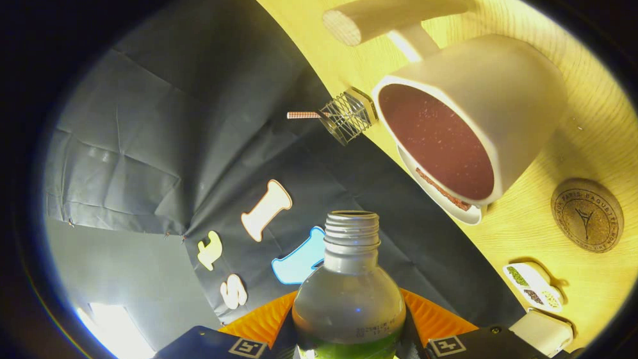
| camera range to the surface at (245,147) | 0.93 meters |
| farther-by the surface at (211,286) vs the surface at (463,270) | 0.53 meters |
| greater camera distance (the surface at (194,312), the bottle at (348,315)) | The surface at (194,312) |
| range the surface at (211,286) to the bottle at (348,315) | 1.24 meters |
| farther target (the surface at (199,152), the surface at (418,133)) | The surface at (199,152) |
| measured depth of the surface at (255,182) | 0.95 meters |
